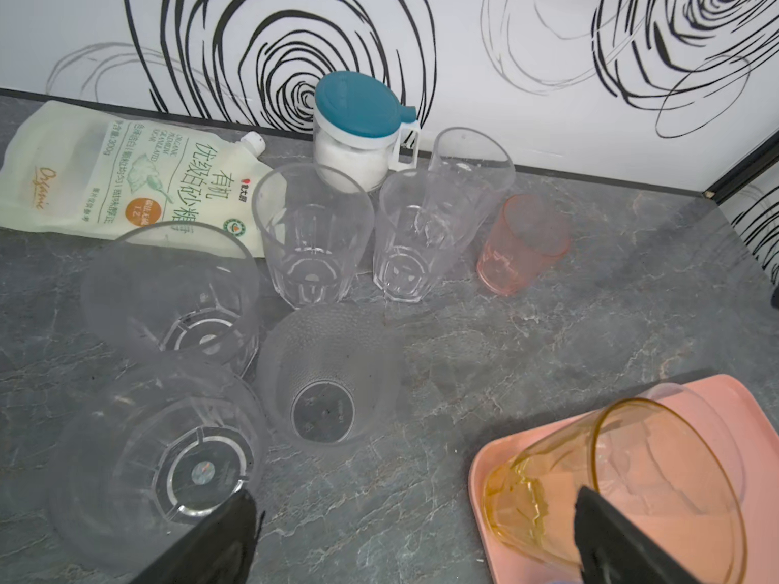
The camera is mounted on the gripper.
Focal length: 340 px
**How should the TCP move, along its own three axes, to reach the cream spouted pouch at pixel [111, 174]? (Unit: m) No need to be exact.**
Left by 0.26 m, then up by 0.05 m, then forward by 0.25 m

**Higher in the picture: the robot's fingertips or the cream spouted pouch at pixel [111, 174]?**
The cream spouted pouch at pixel [111, 174]

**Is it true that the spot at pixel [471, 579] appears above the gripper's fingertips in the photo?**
No

